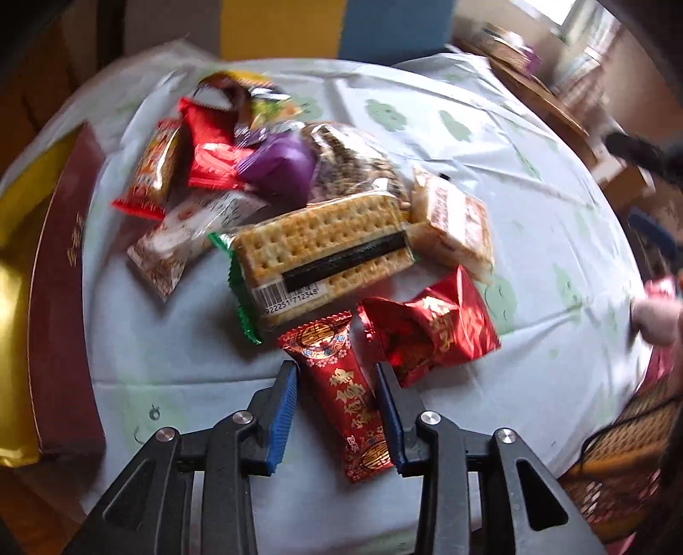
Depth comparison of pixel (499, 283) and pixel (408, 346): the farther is pixel (499, 283).
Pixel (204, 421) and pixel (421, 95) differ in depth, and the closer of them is pixel (204, 421).
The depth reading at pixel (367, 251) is 135mm.
